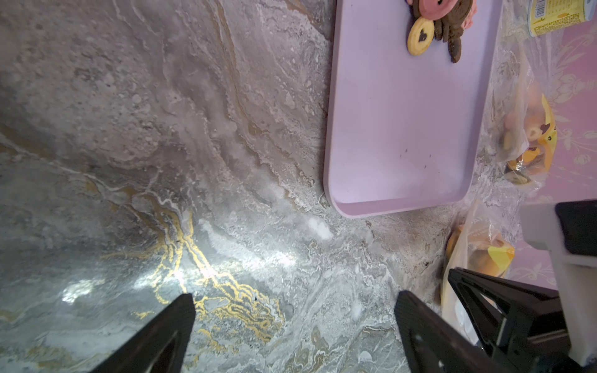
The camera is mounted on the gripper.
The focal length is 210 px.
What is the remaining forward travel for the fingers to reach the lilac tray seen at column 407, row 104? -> Around 16.8 cm
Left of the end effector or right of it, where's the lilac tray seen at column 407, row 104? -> Right
